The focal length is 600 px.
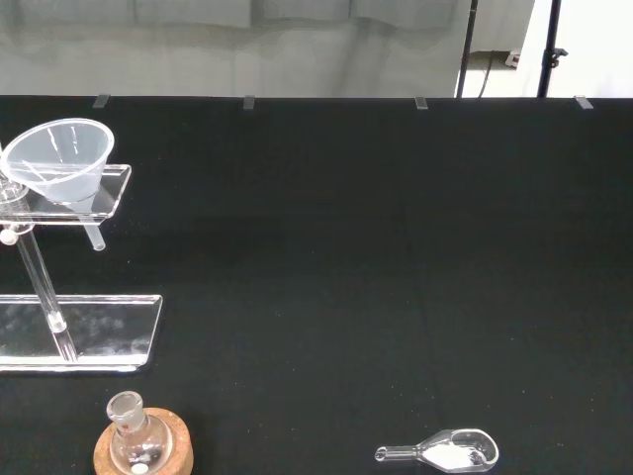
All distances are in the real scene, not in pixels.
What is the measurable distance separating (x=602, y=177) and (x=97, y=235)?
0.71 meters

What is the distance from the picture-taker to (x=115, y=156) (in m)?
0.90

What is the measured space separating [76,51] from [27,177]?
972mm

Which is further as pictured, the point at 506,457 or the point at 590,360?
the point at 590,360

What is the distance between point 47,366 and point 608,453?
536 mm

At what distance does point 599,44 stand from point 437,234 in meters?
0.89

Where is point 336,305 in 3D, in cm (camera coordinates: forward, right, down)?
(68.0, 2.0, 7.5)

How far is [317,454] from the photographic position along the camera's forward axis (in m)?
0.54

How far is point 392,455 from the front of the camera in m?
0.54

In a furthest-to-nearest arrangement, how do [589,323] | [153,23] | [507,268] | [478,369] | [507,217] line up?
[153,23]
[507,217]
[507,268]
[589,323]
[478,369]

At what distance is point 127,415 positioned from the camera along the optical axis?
47.2 cm

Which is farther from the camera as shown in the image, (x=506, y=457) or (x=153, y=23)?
(x=153, y=23)

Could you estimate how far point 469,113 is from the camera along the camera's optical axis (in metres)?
1.03

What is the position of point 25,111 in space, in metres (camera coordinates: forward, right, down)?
(0.992, -0.478, -0.207)

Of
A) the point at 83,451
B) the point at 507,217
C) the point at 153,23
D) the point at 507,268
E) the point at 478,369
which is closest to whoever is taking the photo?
the point at 83,451

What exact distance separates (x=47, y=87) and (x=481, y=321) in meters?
1.17

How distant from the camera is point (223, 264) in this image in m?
0.73

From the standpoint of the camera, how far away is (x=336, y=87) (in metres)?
1.48

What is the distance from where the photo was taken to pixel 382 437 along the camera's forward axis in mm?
555

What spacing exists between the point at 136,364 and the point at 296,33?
98.2cm

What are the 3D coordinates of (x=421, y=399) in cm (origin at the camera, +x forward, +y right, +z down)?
(58.8, 10.0, 15.6)

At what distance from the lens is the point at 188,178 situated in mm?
863

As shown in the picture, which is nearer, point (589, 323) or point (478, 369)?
point (478, 369)
